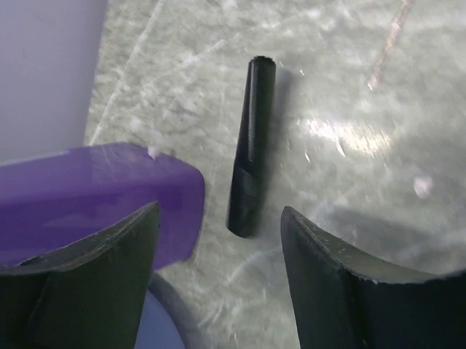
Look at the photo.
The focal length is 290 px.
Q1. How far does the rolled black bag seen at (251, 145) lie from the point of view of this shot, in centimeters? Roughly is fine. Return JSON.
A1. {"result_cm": 20}

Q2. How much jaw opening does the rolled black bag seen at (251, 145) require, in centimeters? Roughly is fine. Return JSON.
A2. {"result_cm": 2}

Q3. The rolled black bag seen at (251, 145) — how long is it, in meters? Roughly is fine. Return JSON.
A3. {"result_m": 0.13}

